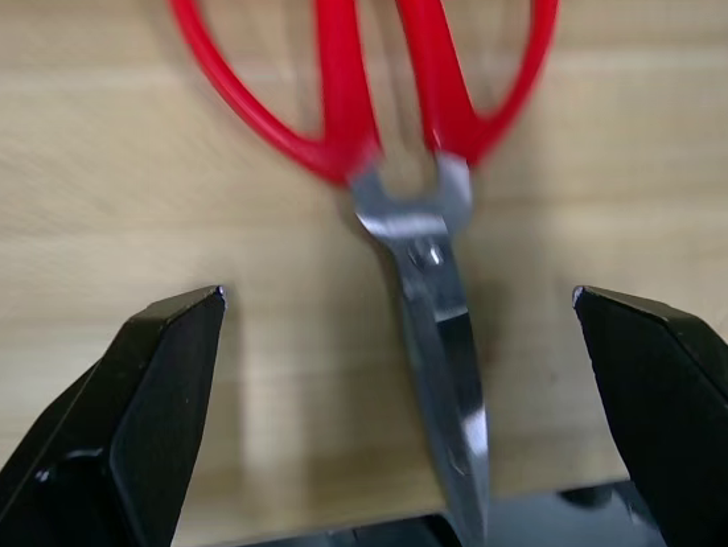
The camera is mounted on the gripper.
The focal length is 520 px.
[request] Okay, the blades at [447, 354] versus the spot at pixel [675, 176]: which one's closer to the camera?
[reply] the blades at [447, 354]
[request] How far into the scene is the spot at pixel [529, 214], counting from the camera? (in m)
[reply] 0.12 m
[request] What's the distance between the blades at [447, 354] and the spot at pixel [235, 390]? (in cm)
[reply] 4 cm
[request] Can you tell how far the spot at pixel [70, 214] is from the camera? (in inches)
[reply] 4 in
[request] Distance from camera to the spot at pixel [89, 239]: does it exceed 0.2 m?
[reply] no
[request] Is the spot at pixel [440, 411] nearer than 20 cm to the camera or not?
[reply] yes
